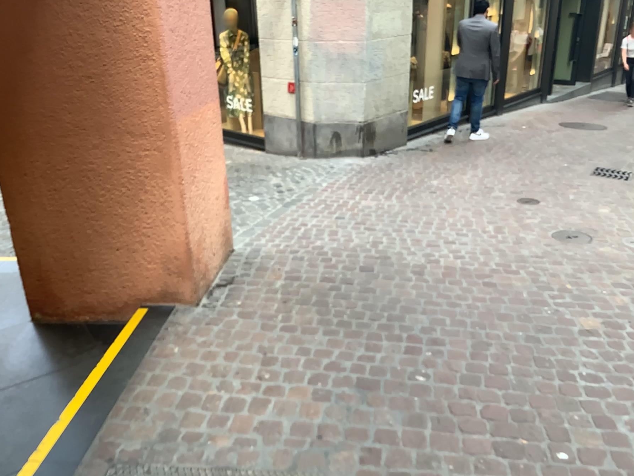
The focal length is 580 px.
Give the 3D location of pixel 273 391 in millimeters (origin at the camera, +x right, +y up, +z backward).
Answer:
(-184, -650, -2449)

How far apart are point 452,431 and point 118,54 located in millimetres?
2219

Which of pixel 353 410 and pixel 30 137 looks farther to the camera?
pixel 30 137

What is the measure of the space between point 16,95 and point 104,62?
1.60 ft

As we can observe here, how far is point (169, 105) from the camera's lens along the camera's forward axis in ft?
9.19

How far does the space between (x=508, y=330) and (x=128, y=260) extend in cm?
204

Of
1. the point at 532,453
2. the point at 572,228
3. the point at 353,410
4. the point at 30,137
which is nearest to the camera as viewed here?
the point at 532,453

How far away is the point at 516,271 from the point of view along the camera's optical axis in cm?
368

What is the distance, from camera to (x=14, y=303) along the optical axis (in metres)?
3.52

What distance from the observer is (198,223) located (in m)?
3.29

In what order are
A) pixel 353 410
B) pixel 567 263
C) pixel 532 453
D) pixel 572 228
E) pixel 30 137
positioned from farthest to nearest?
pixel 572 228, pixel 567 263, pixel 30 137, pixel 353 410, pixel 532 453

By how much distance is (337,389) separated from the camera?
2468 mm

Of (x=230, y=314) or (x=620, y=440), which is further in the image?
(x=230, y=314)

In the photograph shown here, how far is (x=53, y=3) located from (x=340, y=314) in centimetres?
204

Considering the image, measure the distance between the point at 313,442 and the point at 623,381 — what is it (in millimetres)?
1417

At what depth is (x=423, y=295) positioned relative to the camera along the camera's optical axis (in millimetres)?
3336

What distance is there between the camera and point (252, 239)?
13.9 ft

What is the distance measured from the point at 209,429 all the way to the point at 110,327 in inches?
48.0

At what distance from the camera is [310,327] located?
297 centimetres

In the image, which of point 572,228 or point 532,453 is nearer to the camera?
point 532,453

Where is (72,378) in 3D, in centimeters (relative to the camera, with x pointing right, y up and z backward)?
(-114, -66, -272)

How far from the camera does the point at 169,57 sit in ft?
9.00

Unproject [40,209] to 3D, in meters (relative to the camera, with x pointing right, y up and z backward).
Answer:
(-1.46, 0.15, -3.06)
